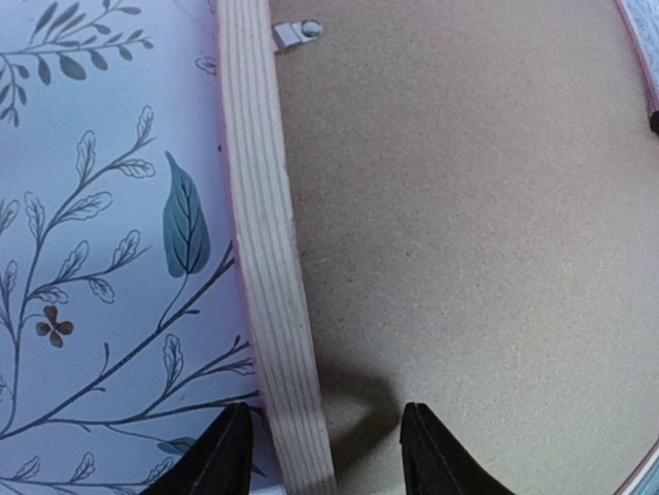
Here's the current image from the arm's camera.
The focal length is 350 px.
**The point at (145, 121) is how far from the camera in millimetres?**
89

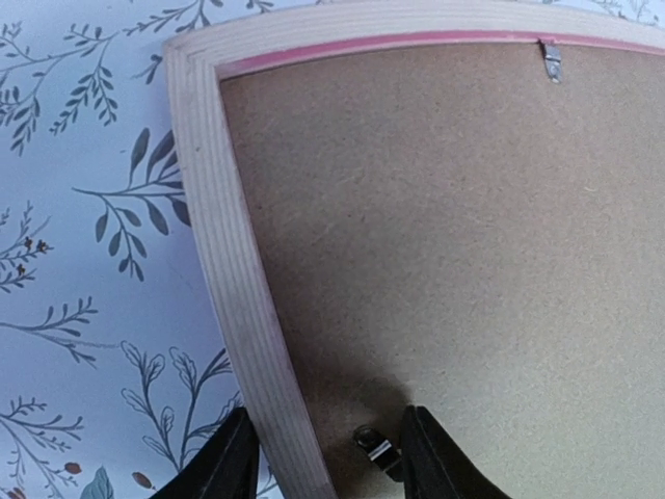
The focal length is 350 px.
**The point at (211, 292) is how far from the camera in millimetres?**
83

